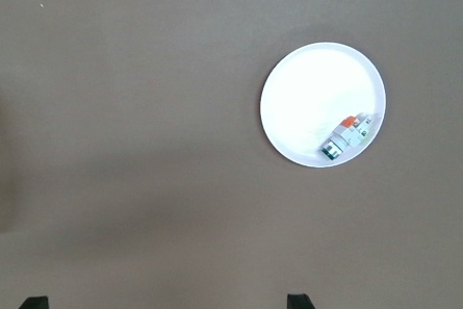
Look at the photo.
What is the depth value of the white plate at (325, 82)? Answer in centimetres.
Roughly 60.3 centimetres from the viewpoint.
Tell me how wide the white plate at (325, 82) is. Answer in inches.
Just about 7.4 inches.
